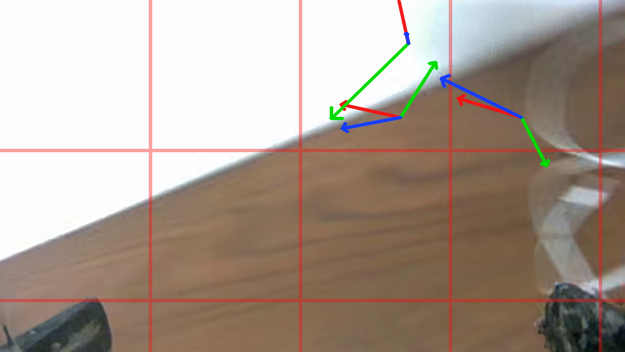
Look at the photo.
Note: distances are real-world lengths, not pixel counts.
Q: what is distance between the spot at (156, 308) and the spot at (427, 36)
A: 37.8 cm.
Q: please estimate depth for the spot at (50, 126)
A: 37.7 cm.
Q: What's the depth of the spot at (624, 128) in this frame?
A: 33.0 cm.
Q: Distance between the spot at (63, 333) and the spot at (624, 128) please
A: 38.5 cm.
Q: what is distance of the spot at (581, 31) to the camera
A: 36.8 cm.
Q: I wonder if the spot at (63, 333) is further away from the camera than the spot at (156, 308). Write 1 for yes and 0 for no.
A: 0
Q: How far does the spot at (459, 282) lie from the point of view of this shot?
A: 34.2 cm.
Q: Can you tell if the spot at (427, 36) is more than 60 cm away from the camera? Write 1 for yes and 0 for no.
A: 0
